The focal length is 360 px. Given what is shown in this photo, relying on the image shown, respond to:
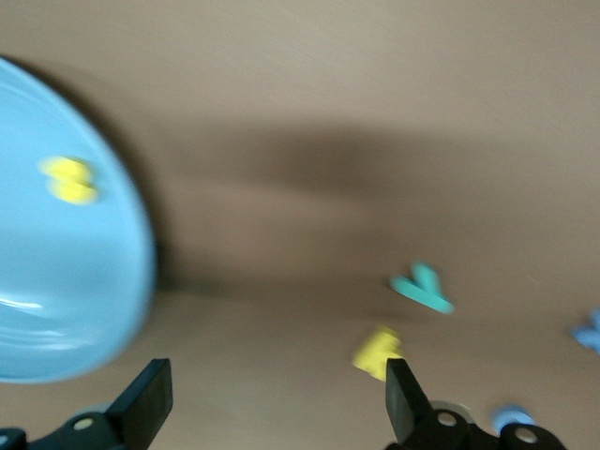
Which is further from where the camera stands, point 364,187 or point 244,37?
point 364,187

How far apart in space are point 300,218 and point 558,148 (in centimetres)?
14.3

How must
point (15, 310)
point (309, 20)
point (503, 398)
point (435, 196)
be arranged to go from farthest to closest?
point (503, 398) > point (15, 310) > point (435, 196) > point (309, 20)

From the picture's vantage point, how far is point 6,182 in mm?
198

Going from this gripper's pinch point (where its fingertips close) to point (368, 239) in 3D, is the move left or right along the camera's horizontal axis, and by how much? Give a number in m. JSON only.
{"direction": "right", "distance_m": 0.049}

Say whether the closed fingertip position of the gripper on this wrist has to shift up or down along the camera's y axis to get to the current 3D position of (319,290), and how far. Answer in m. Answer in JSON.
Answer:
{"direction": "up", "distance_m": 0.024}

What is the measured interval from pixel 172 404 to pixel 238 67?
0.160 meters

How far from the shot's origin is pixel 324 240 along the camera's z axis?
0.215 meters

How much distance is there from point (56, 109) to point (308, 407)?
24.0cm

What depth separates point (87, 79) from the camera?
186 mm

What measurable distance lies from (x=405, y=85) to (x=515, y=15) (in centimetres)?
5.8

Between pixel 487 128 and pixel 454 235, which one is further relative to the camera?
pixel 454 235

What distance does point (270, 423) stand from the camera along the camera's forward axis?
0.875 feet

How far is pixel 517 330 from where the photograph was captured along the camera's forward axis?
232 millimetres

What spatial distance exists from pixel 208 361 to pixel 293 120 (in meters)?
0.169

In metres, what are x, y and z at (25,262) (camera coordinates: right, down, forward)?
(-0.166, 0.020, 0.216)

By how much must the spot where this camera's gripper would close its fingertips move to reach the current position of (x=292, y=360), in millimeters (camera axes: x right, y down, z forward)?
(3, 27, 81)

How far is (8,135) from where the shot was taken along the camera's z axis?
0.189m

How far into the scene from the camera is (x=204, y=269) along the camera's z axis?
0.223 meters

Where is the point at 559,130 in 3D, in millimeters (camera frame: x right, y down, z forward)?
(134, -51, 188)

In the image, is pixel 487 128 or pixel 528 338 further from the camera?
pixel 528 338

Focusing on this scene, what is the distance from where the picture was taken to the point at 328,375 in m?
0.249

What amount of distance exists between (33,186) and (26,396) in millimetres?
170

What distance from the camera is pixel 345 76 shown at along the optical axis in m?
0.183

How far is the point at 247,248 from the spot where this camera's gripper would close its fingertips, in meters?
0.077

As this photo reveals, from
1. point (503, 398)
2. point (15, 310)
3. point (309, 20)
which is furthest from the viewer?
point (503, 398)

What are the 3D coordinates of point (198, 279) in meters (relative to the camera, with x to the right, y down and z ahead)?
(-0.065, 0.032, 0.226)
